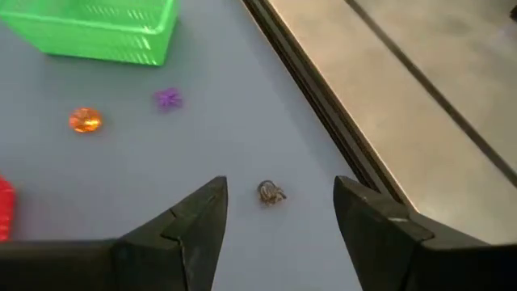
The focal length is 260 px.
To be in line with the orange trinket, the fingertips should slide 17 cm left.
In camera coordinates, the orange trinket has a depth of 24 cm.
